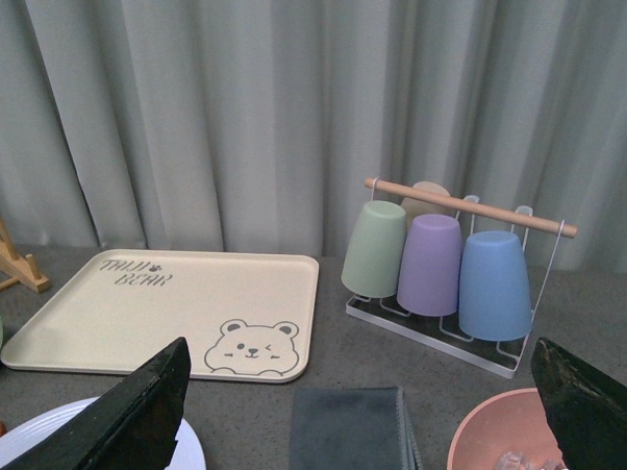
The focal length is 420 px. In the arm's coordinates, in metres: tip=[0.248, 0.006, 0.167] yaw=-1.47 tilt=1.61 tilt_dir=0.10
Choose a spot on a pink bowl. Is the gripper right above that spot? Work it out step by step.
Pink bowl: at (496, 422)
Spot straight below the gripper: below the picture
Gap right in the picture ~ 0.136 m
Gap up in the picture ~ 0.165 m
Picture right, in the arm's axes = (cos(yaw), sin(yaw)) = (cos(-1.47), sin(-1.47)) = (0.101, -0.995)
Picture up, in the arm's axes = (-sin(yaw), cos(yaw)) = (0.995, 0.101)
Move = gap right * picture right + gap up * picture up = 0.136 * (0.101, -0.995) + 0.165 * (0.995, 0.101) = (0.178, -0.119) m
New position = tip + move = (0.248, 0.006) + (0.178, -0.119) = (0.426, -0.113) m
Length of the move = sqrt(0.178**2 + (-0.119)**2) = 0.214 m
Lined up (within 0.02 m)? 0.214 >= 0.02, so no
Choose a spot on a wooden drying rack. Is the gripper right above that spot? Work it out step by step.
Wooden drying rack: at (528, 221)
Spot straight below the gripper: below the picture
Gap right in the picture ~ 0.220 m
Gap up in the picture ~ 0.348 m
Picture right, in the arm's axes = (cos(yaw), sin(yaw)) = (cos(-1.47), sin(-1.47)) = (0.101, -0.995)
Picture up, in the arm's axes = (-sin(yaw), cos(yaw)) = (0.995, 0.101)
Move = gap right * picture right + gap up * picture up = 0.220 * (0.101, -0.995) + 0.348 * (0.995, 0.101) = (0.368, -0.184) m
New position = tip + move = (0.248, 0.006) + (0.368, -0.184) = (0.616, -0.178) m
Length of the move = sqrt(0.368**2 + (-0.184)**2) = 0.411 m
Lined up (within 0.02 m)? 0.411 >= 0.02, so no
